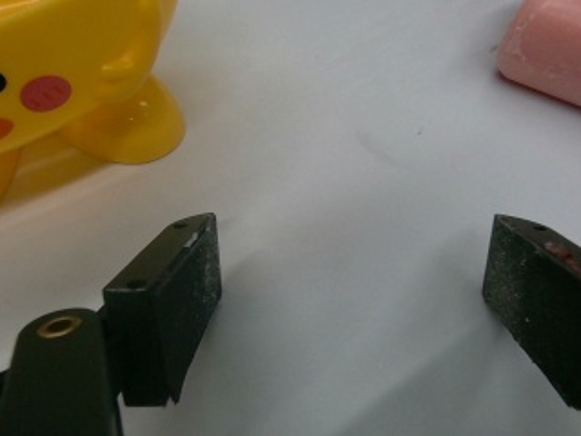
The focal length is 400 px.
line length the surface at (407, 138) to the surface at (128, 229)	9.0 centimetres
farthest of the surface at (28, 387) and the surface at (527, 266)	the surface at (527, 266)
the surface at (514, 153) vs the surface at (262, 19) nearer camera	the surface at (514, 153)
distance from camera to the surface at (128, 229)	11.4 centimetres
the surface at (19, 51) depth value	7.5 centimetres
lens-to-surface at (407, 138) distance	12.6 centimetres
